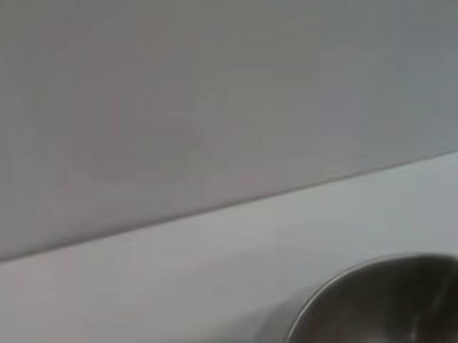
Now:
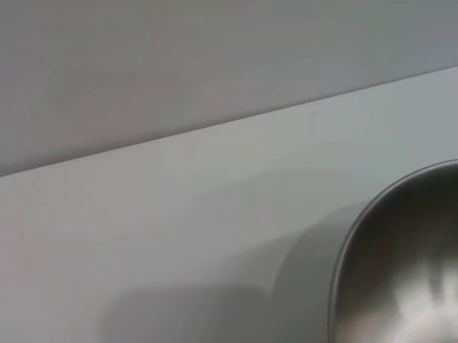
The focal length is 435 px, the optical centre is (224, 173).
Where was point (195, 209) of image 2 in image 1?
[218, 284]
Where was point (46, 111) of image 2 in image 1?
[95, 199]
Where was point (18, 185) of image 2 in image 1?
[68, 260]
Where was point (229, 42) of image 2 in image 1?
[248, 142]
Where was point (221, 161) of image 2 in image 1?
[241, 240]
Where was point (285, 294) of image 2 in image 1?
out of view
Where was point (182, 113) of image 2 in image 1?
[207, 197]
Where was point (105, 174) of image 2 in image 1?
[141, 251]
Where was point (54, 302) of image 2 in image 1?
out of view
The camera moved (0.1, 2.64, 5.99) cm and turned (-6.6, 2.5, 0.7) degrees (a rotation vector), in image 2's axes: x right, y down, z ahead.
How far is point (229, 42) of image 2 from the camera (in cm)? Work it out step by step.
In image 1: (248, 142)
Lens distortion: small
With the camera's turn undone = (248, 142) rotated by (6.6, -2.5, -0.7) degrees = (228, 91)
Disparity in y = 91 - 42 = 49 px
Pixels from centre = 91 - 173 = -82 px
Depth = (focal length * move down - pixels from centre * move ahead) / disparity = (435 * 2.64 - (-82) * 5.99) / 49 = (1148.4 - (-491.18)) / 49 = 1639.58 / 49 = 33.5 cm
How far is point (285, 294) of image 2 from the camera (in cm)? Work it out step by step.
In image 1: out of view, so can't triangulate
Depth ~ 28.6 cm
